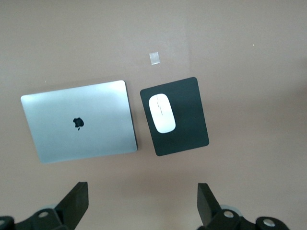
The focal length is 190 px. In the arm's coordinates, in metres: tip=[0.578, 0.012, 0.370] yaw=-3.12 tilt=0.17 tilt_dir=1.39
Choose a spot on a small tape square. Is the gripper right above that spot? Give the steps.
Small tape square: at (155, 57)
Where the gripper would land: (155, 106)
Offset right in the image ≈ 0.000 m
Offset up in the image ≈ 0.132 m
Image right, in the arm's axes = (cos(yaw), sin(yaw)) = (cos(-3.12), sin(-3.12)) = (-1.000, -0.022)
Image up, in the arm's axes = (-sin(yaw), cos(yaw)) = (0.022, -1.000)
Move = offset right × image right + offset up × image up = 0.000 × (-1.000, -0.022) + 0.132 × (0.022, -1.000) = (0.003, -0.132) m
Target = tip + move = (0.578, 0.012) + (0.003, -0.132) = (0.581, -0.120) m
Distance to move = √(0.003² + (-0.132)²) = 0.132 m
Lined up (within 0.02 m)? 0.132 ≥ 0.02, so no
